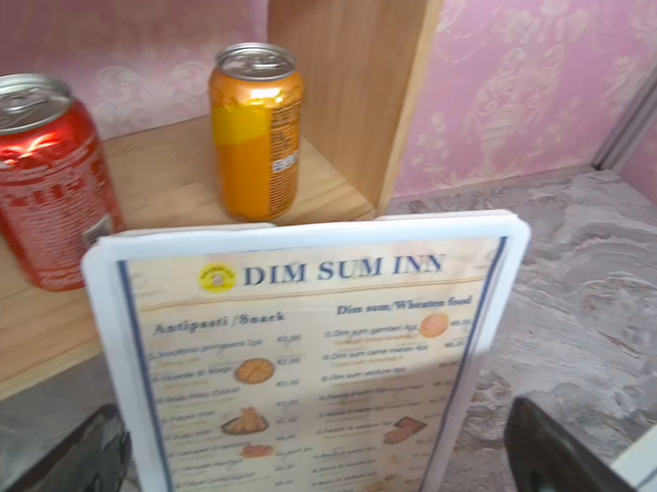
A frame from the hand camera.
What move in the gripper's own frame would carry the fingertips to the orange can (inches)?
1.5 left, 0.5 up, 7.1 forward
